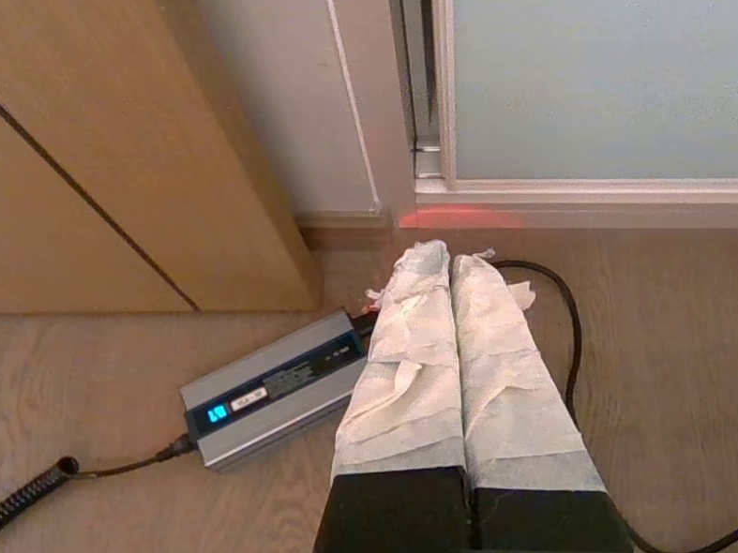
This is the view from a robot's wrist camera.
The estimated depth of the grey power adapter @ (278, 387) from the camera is 71.5 cm.
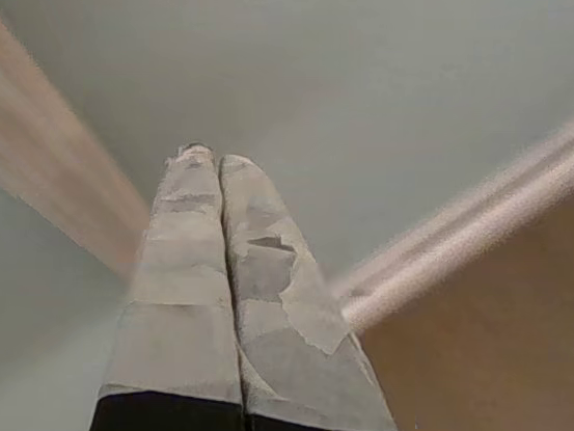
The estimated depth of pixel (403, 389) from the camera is 86.7 cm.
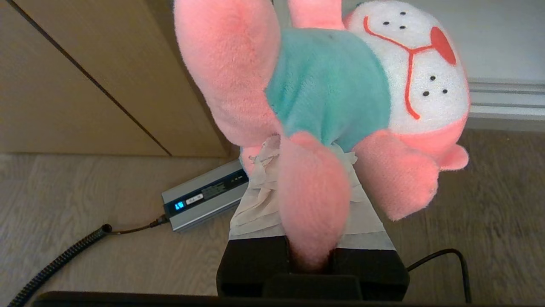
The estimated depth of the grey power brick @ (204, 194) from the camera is 69.0 cm.
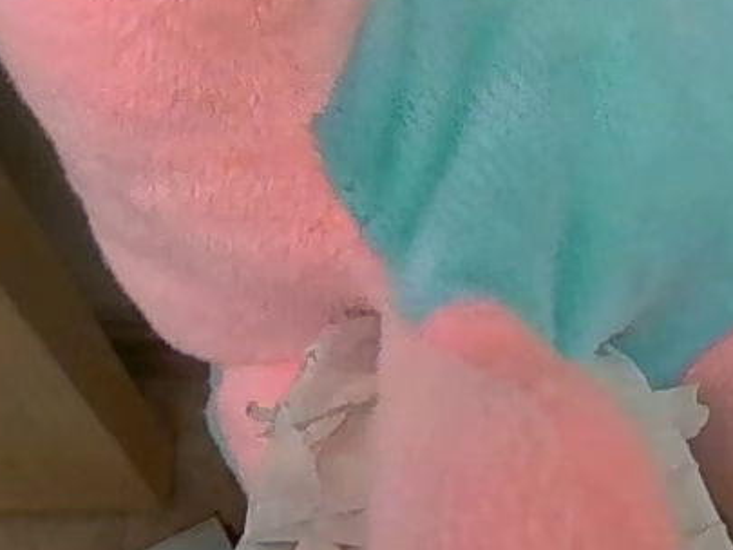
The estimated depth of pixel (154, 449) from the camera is 69.9 cm.
